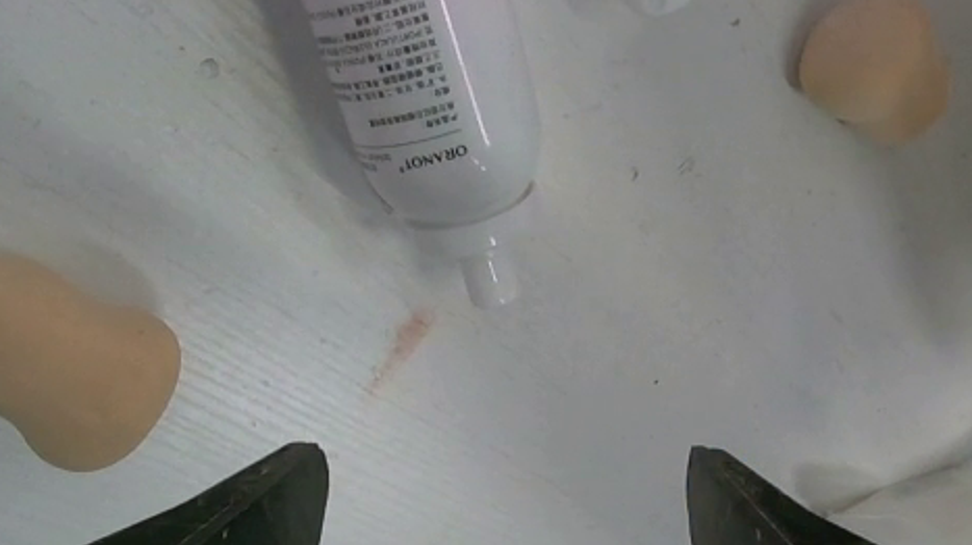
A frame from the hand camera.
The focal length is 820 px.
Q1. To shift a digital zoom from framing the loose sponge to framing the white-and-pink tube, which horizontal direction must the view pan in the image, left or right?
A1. right

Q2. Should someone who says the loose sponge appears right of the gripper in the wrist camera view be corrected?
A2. yes

